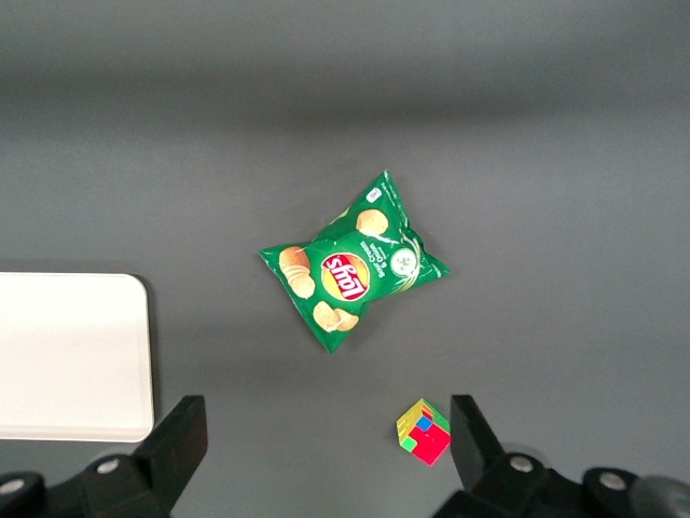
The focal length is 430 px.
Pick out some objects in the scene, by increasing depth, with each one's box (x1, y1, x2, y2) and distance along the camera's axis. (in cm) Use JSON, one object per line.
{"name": "green chip bag", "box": [260, 171, 450, 353], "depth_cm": 49.5}
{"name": "colorful puzzle cube", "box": [397, 399, 451, 465], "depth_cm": 55.3}

